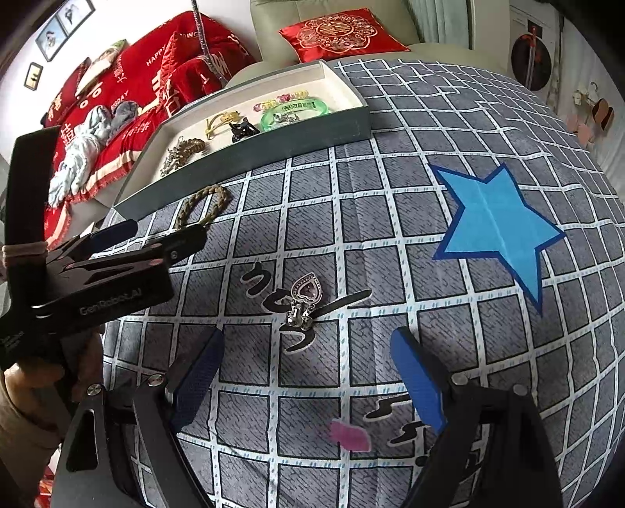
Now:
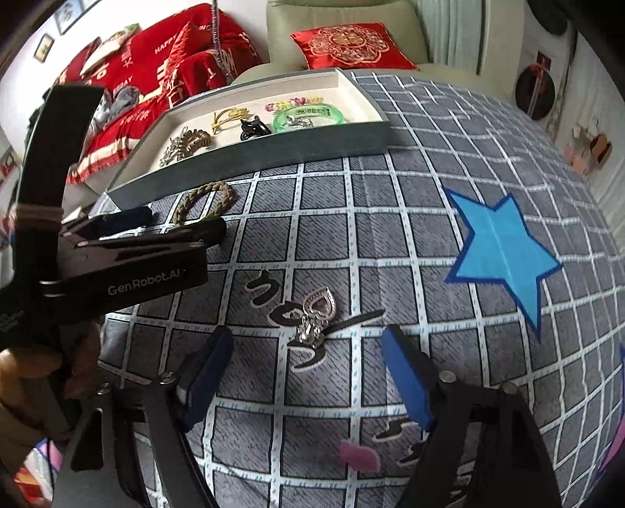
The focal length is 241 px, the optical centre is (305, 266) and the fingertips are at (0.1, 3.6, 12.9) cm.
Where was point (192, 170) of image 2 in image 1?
[189, 177]
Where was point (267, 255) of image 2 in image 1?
[260, 248]
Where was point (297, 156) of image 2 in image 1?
[285, 152]
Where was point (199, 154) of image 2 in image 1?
[194, 162]
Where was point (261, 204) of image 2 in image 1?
[253, 201]
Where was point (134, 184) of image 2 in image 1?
[138, 196]
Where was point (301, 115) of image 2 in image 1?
[287, 111]
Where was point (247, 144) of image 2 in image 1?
[236, 146]
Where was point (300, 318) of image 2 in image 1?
[290, 304]
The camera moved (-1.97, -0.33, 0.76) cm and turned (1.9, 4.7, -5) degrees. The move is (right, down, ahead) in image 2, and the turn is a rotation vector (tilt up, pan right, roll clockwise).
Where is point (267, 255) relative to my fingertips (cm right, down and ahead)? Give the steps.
Match in image 1: (260, 248)
Lens distortion: small
With the camera's turn undone = (260, 248) rotated by (-1.9, -4.7, 5) degrees = (241, 251)
Shift in x = 241 - 267 = -26 px
Pixels from centre = 241 - 305 = -64 px
Depth = (focal length * move right - pixels from centre * move ahead) / shift = (241 * (-1.97) - (-64) * 0.76) / (-26) = (-474.77 - (-48.64)) / (-26) = -426.13 / (-26) = 16.4 cm
Right of the camera = (x - centre x) * depth / focal length = (267 - 305) * 16.4 / 241 = -2.6 cm
Down from the camera = (y - centre y) * depth / focal length = (255 - 266) * 16.4 / 241 = -0.7 cm
From the fingertips = (right, down, depth) - fingertips = (-2.6, -0.7, 16.4) - (0.1, 3.6, 12.9) = (-2.7, -4.3, 3.5) cm
If I closed now, would that point be between the fingertips? no
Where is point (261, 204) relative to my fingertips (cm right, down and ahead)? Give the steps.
Match in image 1: (253, 201)
Lens distortion: small
With the camera's turn undone = (253, 201) rotated by (-1.9, -4.7, 5) degrees = (238, 203)
Shift in x = 238 - 261 = -23 px
Pixels from centre = 238 - 305 = -67 px
Depth = (focal length * move right - pixels from centre * move ahead) / shift = (241 * (-1.97) - (-67) * 0.76) / (-23) = (-474.77 - (-50.92)) / (-23) = -423.85 / (-23) = 18.4 cm
Right of the camera ~ -3.5 cm
Down from the camera ~ -5.0 cm
From the fingertips = (right, down, depth) - fingertips = (-3.5, -5.0, 18.4) - (0.1, 3.6, 12.9) = (-3.6, -8.6, 5.5) cm
If I closed now, would that point be between the fingertips? no
